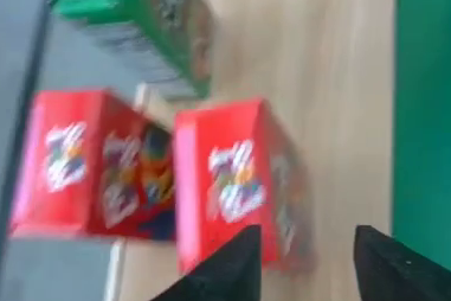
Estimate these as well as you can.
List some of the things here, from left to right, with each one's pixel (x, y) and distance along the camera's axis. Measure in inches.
red box: [94, 164]; 6.9 in
red box: [236, 168]; 6.1 in

